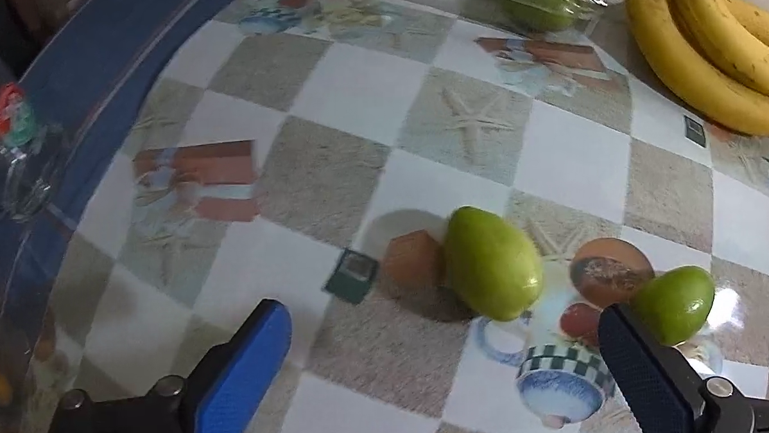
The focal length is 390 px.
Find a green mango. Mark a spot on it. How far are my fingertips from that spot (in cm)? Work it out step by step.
Where the fingertips would meet: pixel (441, 291), depth ≈ 13.1 cm
Green mango: pixel (493, 266), depth ≈ 15.3 cm
Ahead = object depth − fingertip depth = 15.3 − 13.1 = 2.2 cm
Right of the fingertips ≈ 2.1 cm
Down from the fingertips ≈ -0.4 cm
Distance = √(ahead² + right² + down²) = √(2.2² + 2.1² + (-0.4)²) = 3.1 cm
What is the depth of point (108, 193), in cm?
18.4
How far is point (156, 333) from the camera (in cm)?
15.5
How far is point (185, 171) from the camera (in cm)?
19.5
